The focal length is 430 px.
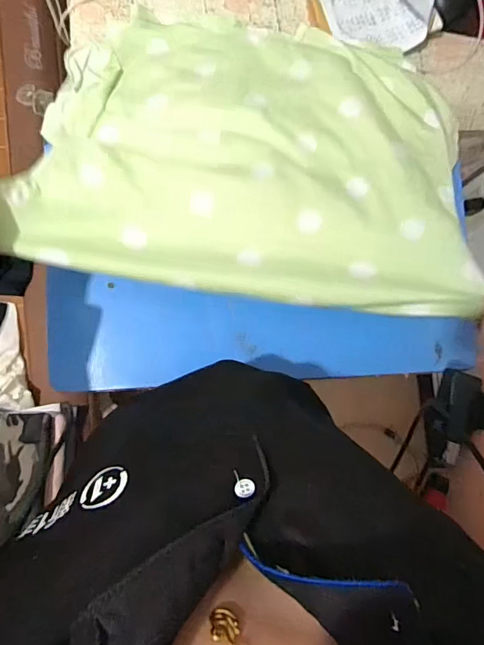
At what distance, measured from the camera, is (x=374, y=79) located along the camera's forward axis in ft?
1.993

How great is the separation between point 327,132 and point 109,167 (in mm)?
290

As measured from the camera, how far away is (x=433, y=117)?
0.614 meters

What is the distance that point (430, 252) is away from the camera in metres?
0.536

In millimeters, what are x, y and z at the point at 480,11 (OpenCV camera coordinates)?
(381, -500, 696)

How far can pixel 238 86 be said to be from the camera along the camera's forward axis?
1.909 feet

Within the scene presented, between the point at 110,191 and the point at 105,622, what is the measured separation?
436 millimetres

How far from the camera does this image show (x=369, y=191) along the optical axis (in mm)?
559

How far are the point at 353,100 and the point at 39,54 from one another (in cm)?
74.5

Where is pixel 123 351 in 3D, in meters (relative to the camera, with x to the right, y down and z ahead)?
(-0.160, 0.038, 0.571)

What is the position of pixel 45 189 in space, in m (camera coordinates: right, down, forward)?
(-0.218, -0.148, 0.467)

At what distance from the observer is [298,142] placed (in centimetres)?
55.7

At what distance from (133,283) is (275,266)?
20.0 cm

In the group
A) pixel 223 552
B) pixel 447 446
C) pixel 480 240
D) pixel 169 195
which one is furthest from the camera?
pixel 480 240

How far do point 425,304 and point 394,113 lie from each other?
28.5 centimetres

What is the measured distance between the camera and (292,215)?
1.735ft

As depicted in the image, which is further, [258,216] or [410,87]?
[410,87]

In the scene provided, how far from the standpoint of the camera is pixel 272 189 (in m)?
0.530

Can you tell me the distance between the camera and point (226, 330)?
59.2cm

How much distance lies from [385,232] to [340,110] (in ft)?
0.615

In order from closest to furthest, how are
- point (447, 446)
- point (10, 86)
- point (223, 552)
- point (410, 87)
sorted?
point (223, 552)
point (447, 446)
point (410, 87)
point (10, 86)

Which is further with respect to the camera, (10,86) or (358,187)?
(10,86)

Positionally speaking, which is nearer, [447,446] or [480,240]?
[447,446]
